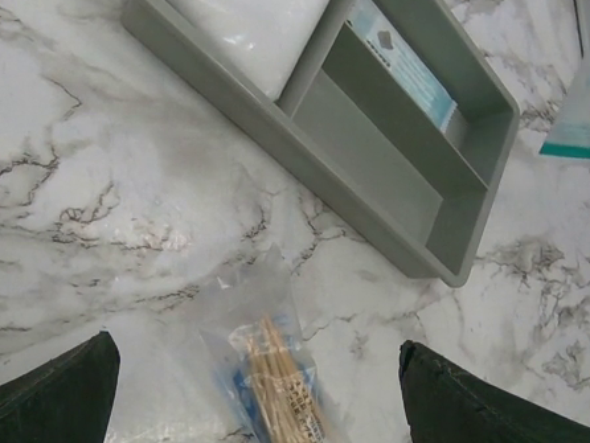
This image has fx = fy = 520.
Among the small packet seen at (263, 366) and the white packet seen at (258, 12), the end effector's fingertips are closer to the small packet.
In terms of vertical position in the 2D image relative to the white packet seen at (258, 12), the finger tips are further down.
